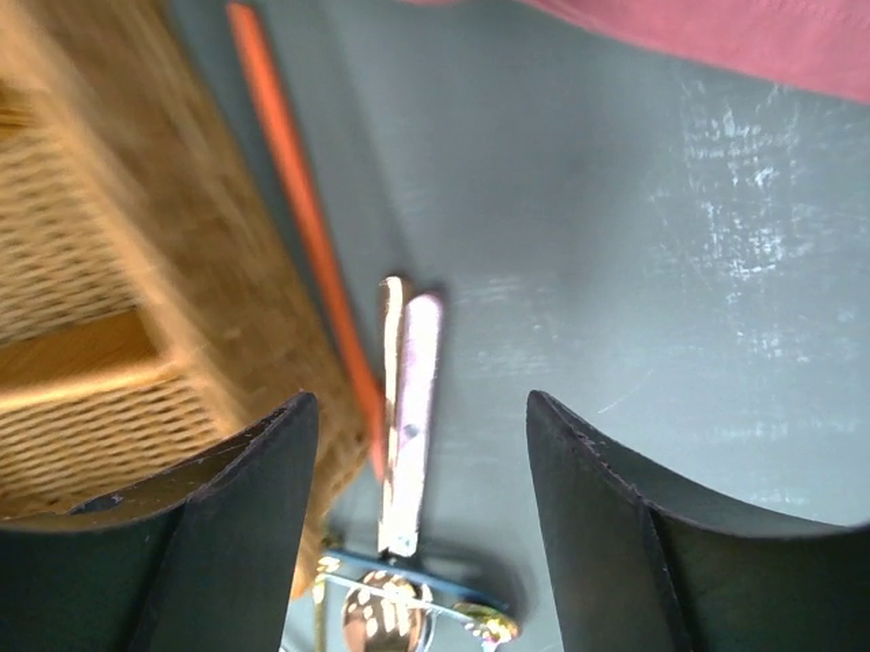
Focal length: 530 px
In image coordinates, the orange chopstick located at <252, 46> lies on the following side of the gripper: left.
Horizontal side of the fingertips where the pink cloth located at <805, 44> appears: right
